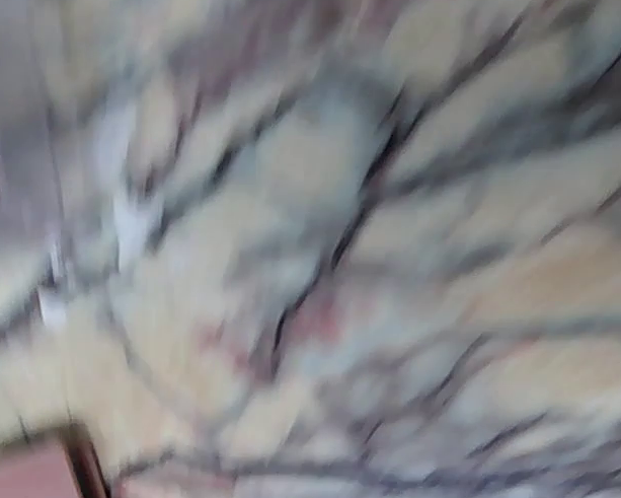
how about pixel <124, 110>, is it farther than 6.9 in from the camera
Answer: yes
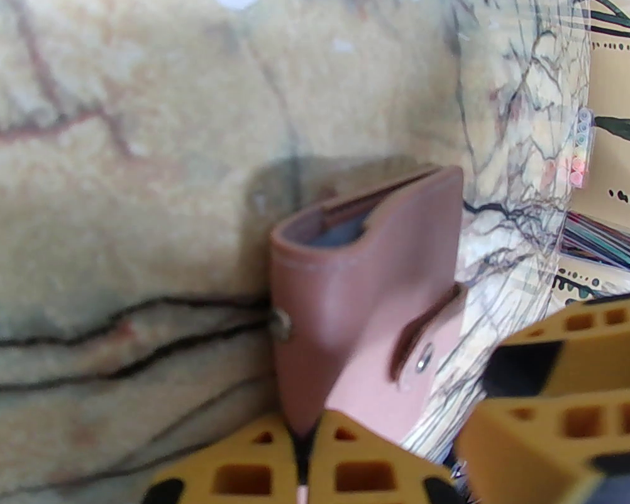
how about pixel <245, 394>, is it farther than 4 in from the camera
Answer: no
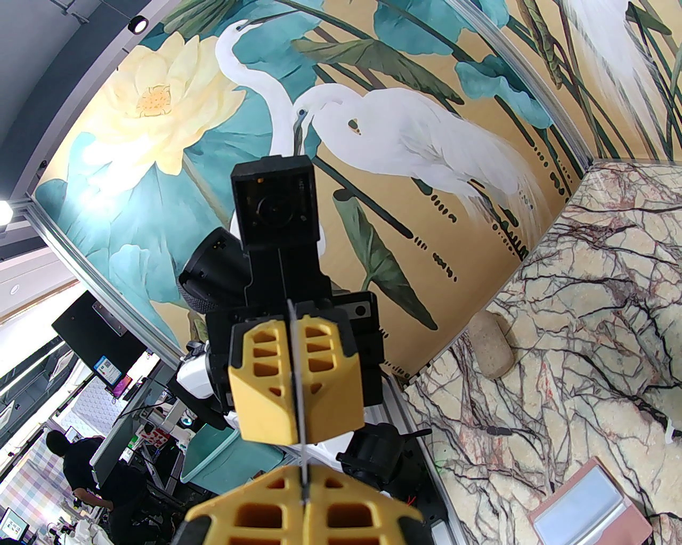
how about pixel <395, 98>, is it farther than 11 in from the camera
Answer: yes
